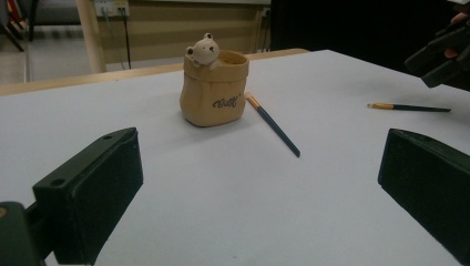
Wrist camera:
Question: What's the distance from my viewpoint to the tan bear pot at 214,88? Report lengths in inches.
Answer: Approx. 10.6in.

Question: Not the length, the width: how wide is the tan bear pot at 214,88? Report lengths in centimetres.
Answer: Approx. 7.1cm.

